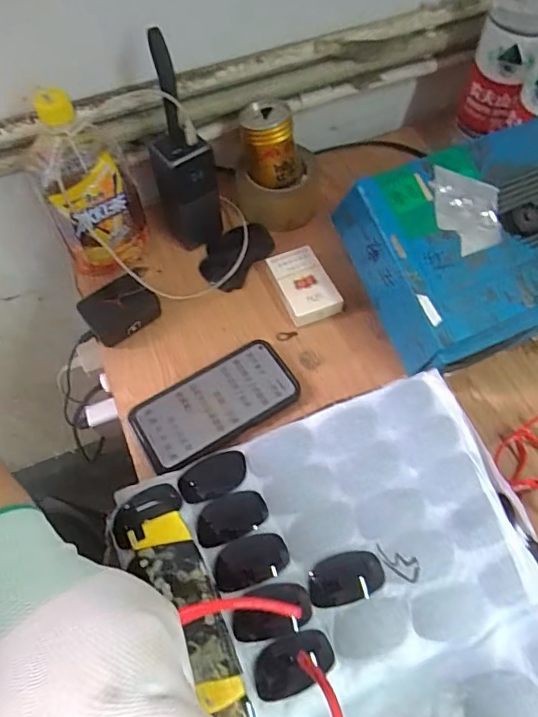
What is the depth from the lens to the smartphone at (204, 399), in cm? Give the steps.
Edges: (142, 449), (288, 367)
True size parallel to the image plane ~ 16.8 cm
Size in the image = sqrt((288 - 142)**2 + (449 - 367)**2) = 167 px
Focal length ~ 500 px
Distance = focal length * true size / size in the image = 500 * 16.8 / 167 = 50.3 cm
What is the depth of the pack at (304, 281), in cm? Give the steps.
Edges: (289, 251), (322, 320)
True size parallel to the image plane ~ 8.7 cm
Size in the image = sqrt((322 - 289)**2 + (320 - 251)**2) = 76 px
Distance = focal length * true size / size in the image = 500 * 8.7 / 76 = 57.2 cm
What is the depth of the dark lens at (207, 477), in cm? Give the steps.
Edges: (179, 491), (246, 462)
True size parallel to the image plane ~ 5.8 cm
Size in the image = sqrt((246 - 179)**2 + (491 - 462)**2) = 73 px
Distance = focal length * true size / size in the image = 500 * 5.8 / 73 = 39.7 cm
